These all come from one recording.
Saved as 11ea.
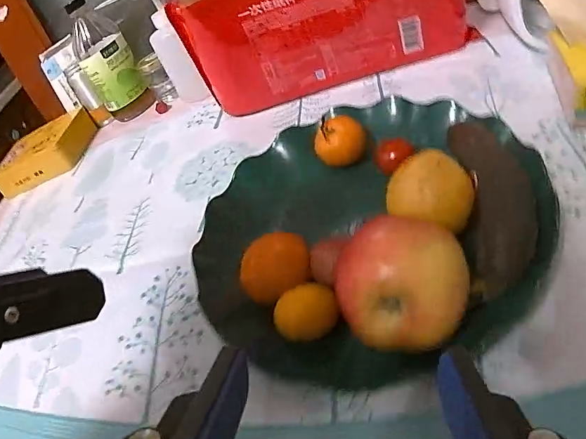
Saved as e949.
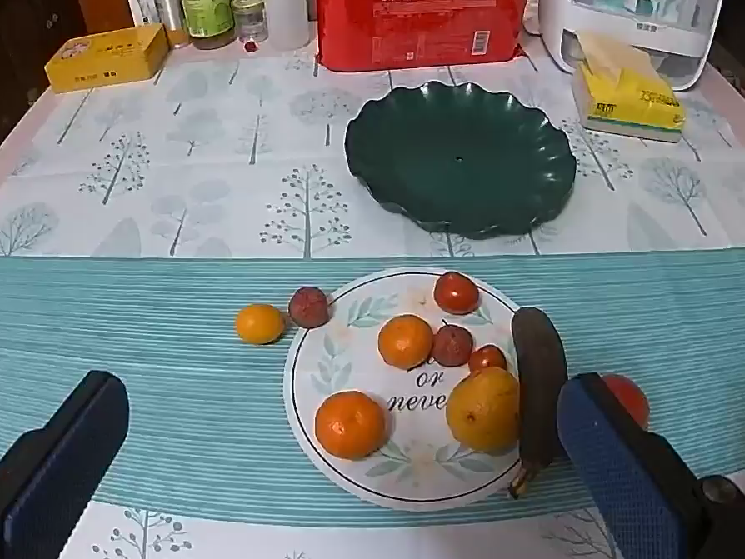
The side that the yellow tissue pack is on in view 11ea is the left.
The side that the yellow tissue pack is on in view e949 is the right.
